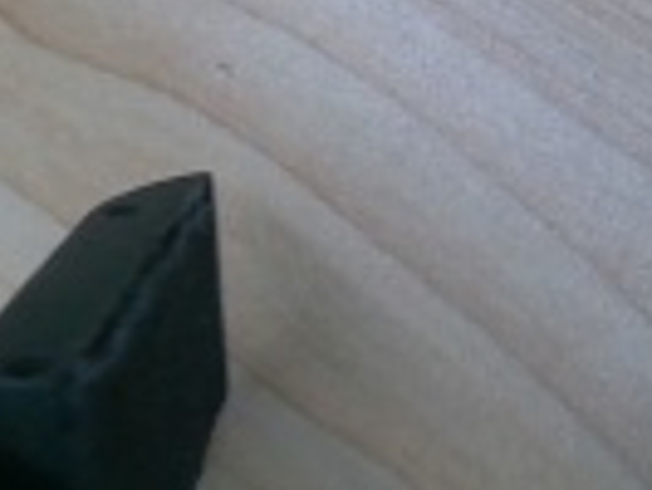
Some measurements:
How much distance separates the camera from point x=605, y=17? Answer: ~4.7 inches
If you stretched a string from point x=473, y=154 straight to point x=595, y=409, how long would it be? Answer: ~1.2 inches
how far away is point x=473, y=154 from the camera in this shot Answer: ~4.5 inches
